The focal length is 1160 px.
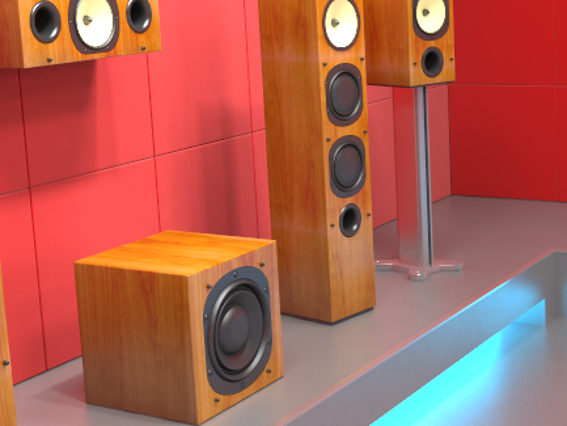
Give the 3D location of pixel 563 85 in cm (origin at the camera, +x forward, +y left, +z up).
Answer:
(479, -118, 53)

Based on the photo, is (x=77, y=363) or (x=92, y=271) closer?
(x=92, y=271)

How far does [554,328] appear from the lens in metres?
4.04

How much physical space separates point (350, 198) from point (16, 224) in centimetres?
95

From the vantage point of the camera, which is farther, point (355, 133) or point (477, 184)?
point (477, 184)

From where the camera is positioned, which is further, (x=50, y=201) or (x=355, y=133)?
(x=355, y=133)

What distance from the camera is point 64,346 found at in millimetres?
3221

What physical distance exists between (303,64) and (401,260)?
976mm

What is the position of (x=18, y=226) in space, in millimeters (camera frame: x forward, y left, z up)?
(3048, 679, -32)

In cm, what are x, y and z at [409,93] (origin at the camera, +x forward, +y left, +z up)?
(381, -42, 39)

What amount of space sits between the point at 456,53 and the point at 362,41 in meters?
1.76

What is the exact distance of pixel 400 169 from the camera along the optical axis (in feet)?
12.8

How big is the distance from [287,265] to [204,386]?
0.81 metres

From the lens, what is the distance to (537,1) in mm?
4777

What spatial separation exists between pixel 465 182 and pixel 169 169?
6.48 feet

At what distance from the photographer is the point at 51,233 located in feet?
10.3

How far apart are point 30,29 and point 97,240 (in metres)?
0.77

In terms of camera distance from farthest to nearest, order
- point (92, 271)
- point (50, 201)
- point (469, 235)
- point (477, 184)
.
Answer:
point (477, 184) > point (469, 235) > point (50, 201) > point (92, 271)

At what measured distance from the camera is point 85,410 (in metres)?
2.87

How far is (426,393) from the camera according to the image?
351cm

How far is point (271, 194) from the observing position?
3.47 meters

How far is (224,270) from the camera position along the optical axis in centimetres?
277

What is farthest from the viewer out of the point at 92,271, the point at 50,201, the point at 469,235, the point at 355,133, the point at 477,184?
the point at 477,184
